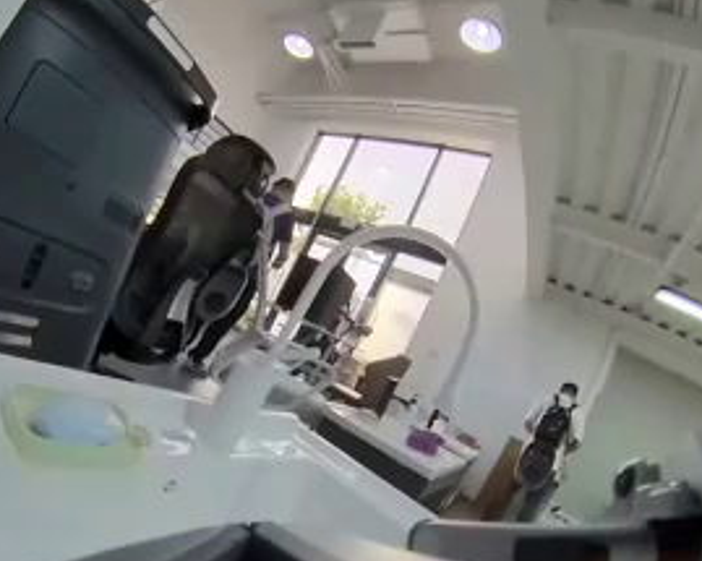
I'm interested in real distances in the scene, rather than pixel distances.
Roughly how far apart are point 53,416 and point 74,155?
0.49 meters

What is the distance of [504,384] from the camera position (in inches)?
177.36

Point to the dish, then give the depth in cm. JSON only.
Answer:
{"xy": [82, 429], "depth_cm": 25.7}

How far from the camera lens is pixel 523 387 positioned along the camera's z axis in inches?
174.94

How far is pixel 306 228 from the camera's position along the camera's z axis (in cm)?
619.1

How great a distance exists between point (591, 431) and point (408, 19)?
17.657 ft

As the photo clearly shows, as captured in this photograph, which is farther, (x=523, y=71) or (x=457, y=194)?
(x=457, y=194)

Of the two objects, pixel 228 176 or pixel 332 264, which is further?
pixel 228 176

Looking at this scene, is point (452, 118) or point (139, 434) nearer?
point (139, 434)

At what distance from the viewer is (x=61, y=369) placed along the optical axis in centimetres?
30.2

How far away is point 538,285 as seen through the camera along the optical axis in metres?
4.44

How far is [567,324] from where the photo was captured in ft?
14.84

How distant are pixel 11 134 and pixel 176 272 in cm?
80.4

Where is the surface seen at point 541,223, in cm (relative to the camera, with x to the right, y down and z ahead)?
(160.4, -49.7, 335.6)

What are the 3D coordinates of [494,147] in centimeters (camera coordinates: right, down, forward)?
(202.3, -184.6, 556.2)

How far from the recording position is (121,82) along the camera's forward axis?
0.58 metres

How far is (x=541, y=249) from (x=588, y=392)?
1.77 metres

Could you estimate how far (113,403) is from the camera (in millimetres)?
340
